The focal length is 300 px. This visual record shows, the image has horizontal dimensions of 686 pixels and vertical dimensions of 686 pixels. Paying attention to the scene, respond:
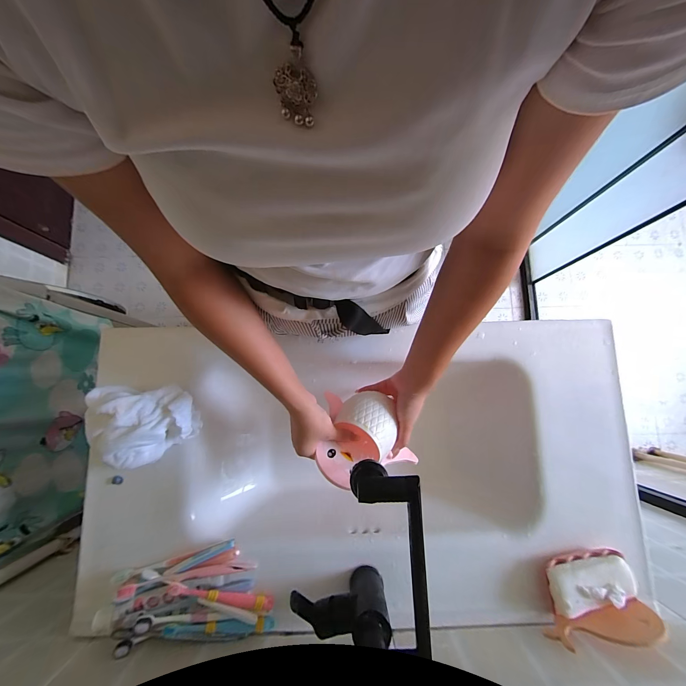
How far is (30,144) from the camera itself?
0.163 metres

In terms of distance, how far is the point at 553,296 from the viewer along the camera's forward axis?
58.09 inches

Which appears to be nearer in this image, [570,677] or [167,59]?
[167,59]

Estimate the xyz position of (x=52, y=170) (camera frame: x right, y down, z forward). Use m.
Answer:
(-0.170, -0.101, 0.176)

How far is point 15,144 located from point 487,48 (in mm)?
239

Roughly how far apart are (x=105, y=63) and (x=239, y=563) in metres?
0.579

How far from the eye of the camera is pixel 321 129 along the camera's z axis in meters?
0.147

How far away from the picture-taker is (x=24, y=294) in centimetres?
63.4

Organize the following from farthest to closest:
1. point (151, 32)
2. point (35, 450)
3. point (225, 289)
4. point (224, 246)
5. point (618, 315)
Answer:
point (618, 315) → point (35, 450) → point (225, 289) → point (224, 246) → point (151, 32)

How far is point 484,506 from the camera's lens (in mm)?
509

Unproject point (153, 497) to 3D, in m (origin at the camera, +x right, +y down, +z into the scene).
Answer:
(-0.313, 0.255, 0.495)

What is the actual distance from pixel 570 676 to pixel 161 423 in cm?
62.2

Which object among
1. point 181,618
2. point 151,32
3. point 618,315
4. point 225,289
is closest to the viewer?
point 151,32

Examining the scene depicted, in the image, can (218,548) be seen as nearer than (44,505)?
Yes

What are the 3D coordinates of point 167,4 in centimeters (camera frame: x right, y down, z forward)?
(-6.7, -12.8, 11.4)

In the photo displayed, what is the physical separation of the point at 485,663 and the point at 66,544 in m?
0.863

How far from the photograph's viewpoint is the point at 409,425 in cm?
46.6

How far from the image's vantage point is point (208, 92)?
5.34 inches

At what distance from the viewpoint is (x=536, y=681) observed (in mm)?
367

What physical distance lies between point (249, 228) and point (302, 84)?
8.5 cm

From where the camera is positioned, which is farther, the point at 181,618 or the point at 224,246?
the point at 181,618

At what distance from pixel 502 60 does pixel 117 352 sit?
65.6 cm

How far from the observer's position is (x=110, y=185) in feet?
0.695
